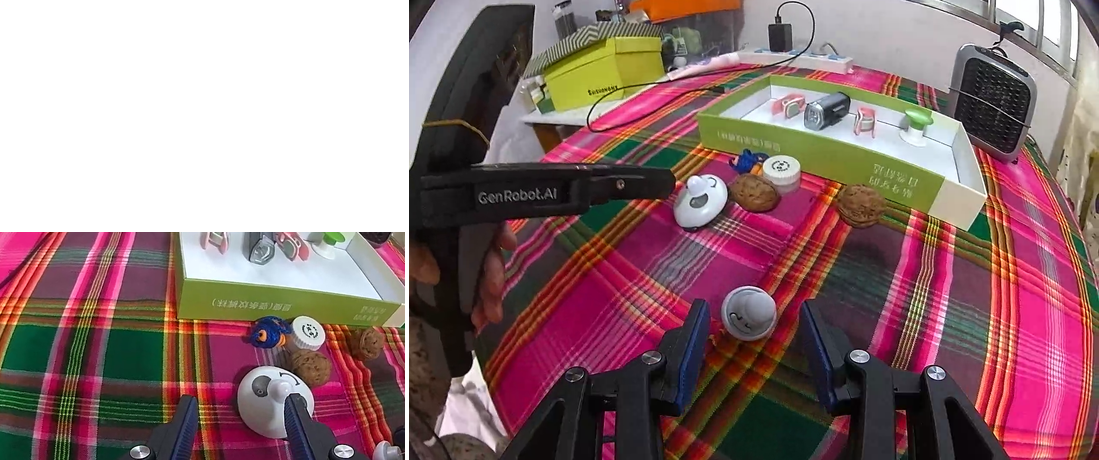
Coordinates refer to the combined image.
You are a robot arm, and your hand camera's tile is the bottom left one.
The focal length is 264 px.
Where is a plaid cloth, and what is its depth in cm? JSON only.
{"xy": [70, 343], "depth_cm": 14.3}
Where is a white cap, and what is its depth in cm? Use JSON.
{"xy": [308, 332], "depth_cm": 18.1}
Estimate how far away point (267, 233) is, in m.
0.242
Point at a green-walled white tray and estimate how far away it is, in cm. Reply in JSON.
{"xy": [284, 300], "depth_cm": 18.2}
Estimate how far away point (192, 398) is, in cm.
11.2
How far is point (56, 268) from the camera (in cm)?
17.7
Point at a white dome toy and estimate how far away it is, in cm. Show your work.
Pixel: (273, 400)
Endpoints: (244, 423), (299, 378)
Span in the image = sqrt((299 - 244)^2 + (423 - 378)^2) = 71 px
Actual span: about 4.0 cm
Depth = focal length * actual span / span in the image = 264 * 4.0 / 71 = 14.9 cm
